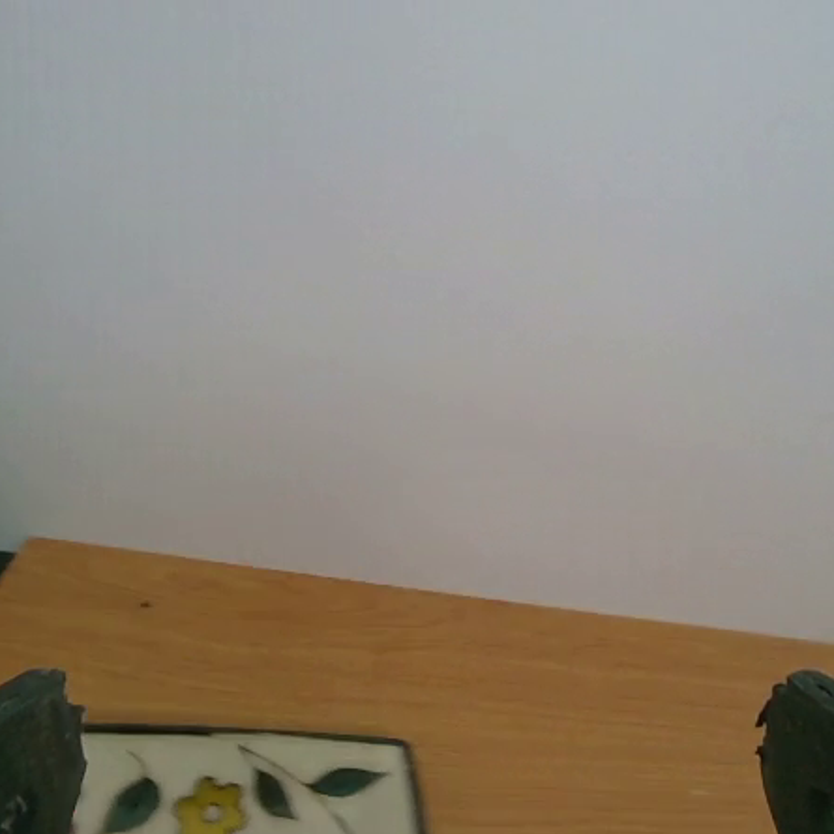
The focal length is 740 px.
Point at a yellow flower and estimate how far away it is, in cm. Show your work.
Location: (212, 814)
Edge pixels: (175, 814), (244, 814)
Apparent span = 244 - 175 = 69 px
Real span ≈ 3.2 cm
Depth = focal length · real span / apparent span = 740 · 3.2 / 69 = 34.3 cm
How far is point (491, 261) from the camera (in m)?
0.382
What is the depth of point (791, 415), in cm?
43.9
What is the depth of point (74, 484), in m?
0.463
